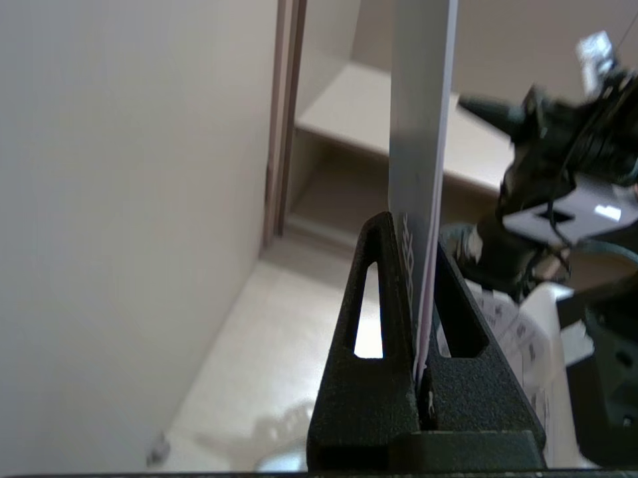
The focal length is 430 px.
The z-distance from the camera to the point at x=280, y=406 is 96.3 cm.
In terms of distance to the camera, between the point at x=572, y=94 and the point at x=197, y=425 the larger belongs to the point at x=572, y=94.
From the lens, the point at x=197, y=427 is about 91.6 cm away.
